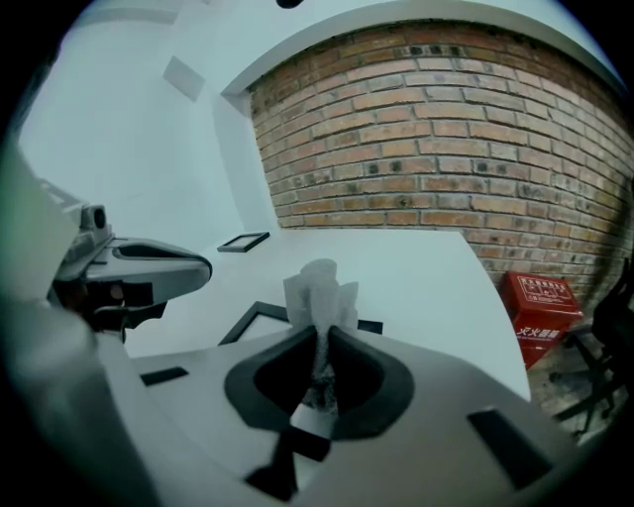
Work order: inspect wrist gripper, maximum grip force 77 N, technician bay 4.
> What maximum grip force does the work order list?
77 N
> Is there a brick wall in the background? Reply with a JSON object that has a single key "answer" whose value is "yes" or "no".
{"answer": "yes"}
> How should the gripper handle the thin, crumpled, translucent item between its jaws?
Gently, to avoid tearing it.
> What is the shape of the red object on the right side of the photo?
It is a rectangular box.
> Is it more than 39 cm from the camera to the surface at [268, 276]?
No.
> I want to know how far the spot at pixel [319, 287] is from the camera. Use cm. Digits only.
11.6
